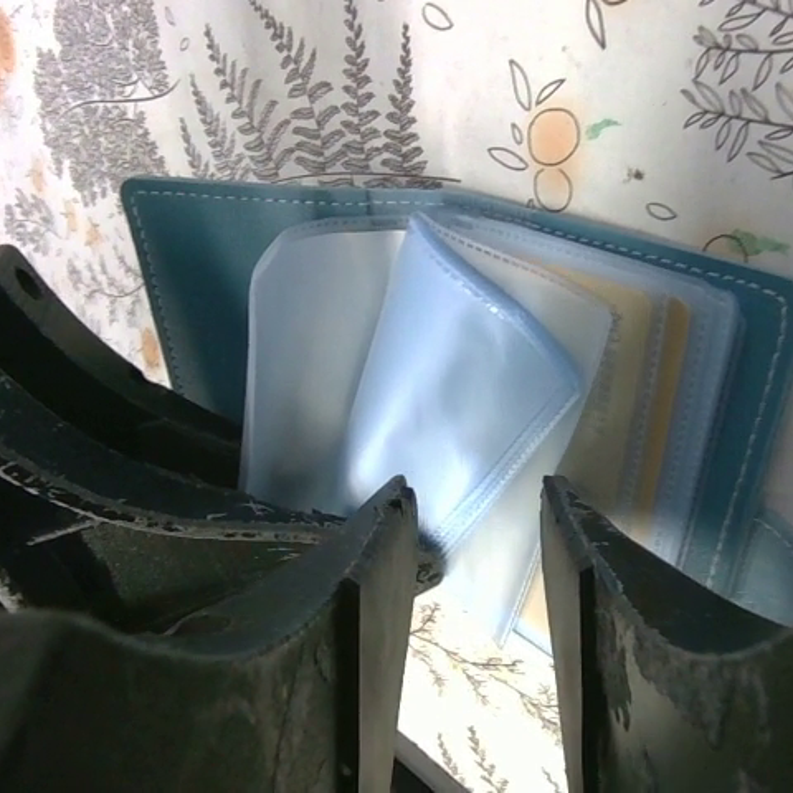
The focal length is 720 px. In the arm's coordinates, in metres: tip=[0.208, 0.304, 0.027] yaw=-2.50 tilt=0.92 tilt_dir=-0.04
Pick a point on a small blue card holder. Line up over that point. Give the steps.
Small blue card holder: at (205, 223)
Spot straight below the gripper: (512, 477)
Gap right in the picture ≈ -0.070 m
Gap up in the picture ≈ 0.052 m
Picture right, in the arm's axes = (cos(yaw), sin(yaw)) = (cos(-2.50), sin(-2.50)) = (-0.801, -0.598)
Picture up, in the arm's axes = (-sin(yaw), cos(yaw)) = (0.598, -0.801)
Move = gap right × picture right + gap up × picture up = -0.070 × (-0.801, -0.598) + 0.052 × (0.598, -0.801) = (0.087, 0.000) m
Goal = tip + move = (0.208, 0.304) + (0.087, 0.000) = (0.295, 0.304) m
Length of the move = √(0.087² + 0.000²) = 0.087 m
Lined up already (within 0.02 m)? 0.087 ≥ 0.02, so no
